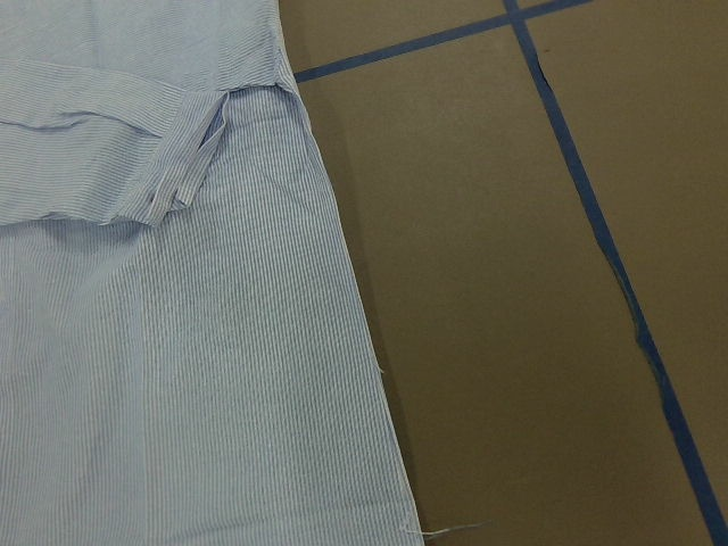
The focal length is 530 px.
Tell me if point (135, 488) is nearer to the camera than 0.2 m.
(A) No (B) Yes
(A) No
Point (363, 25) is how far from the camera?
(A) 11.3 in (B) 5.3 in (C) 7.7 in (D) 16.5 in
(D) 16.5 in
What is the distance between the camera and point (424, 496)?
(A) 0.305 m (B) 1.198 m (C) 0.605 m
(A) 0.305 m
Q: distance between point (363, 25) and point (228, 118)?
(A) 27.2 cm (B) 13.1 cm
(B) 13.1 cm
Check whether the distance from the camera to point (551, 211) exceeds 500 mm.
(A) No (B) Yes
(A) No
